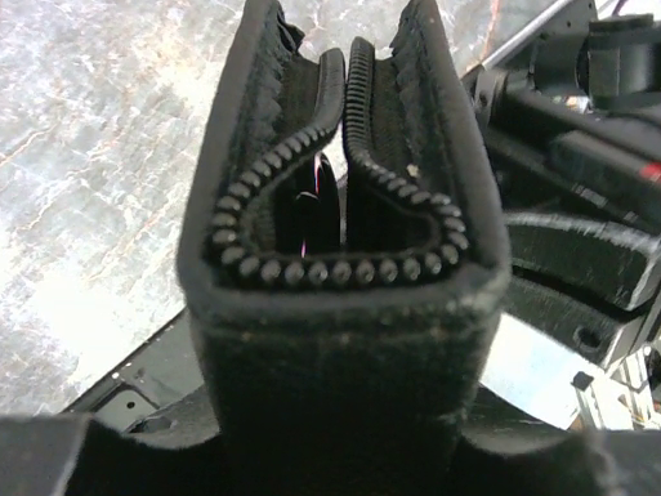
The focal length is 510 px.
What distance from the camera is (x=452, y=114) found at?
2.71 inches

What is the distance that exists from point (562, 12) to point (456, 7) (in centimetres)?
14.2

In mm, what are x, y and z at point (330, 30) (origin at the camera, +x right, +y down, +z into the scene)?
(0, -176, 411)

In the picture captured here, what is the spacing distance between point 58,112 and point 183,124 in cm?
8.0

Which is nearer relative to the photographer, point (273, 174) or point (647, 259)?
point (273, 174)

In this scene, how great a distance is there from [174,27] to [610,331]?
0.33 metres

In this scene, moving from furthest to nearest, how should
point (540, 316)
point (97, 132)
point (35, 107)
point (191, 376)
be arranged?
point (191, 376)
point (97, 132)
point (35, 107)
point (540, 316)

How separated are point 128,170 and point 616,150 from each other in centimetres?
31.2

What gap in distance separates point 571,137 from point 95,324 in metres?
0.34

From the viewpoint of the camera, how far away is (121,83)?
344 millimetres

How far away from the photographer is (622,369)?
813 millimetres

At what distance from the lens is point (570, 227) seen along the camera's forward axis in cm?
14.4

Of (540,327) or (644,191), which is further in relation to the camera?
(540,327)

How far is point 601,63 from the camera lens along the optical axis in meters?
0.44

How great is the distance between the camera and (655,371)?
287.7 cm

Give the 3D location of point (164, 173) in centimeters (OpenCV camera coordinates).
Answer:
(-12.1, -5.4, 37.3)

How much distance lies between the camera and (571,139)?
0.15 meters

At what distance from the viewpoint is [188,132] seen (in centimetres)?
37.5

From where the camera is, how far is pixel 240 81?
0.07 meters

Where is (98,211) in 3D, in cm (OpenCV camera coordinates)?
(-16.1, -2.5, 35.7)

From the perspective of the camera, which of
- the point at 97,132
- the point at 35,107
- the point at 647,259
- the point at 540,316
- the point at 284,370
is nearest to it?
the point at 284,370

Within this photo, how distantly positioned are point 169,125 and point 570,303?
11.94 inches

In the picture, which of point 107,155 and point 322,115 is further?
point 107,155
